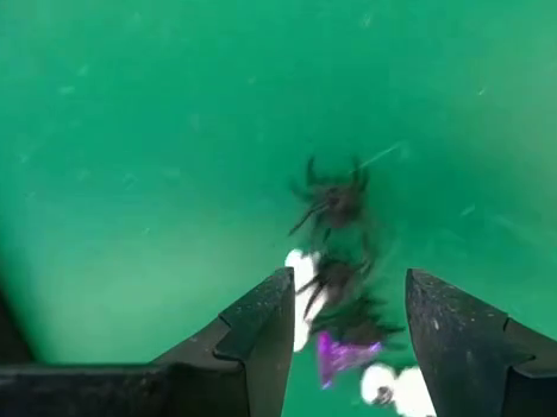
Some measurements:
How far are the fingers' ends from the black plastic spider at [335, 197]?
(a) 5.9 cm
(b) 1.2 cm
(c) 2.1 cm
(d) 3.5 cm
d
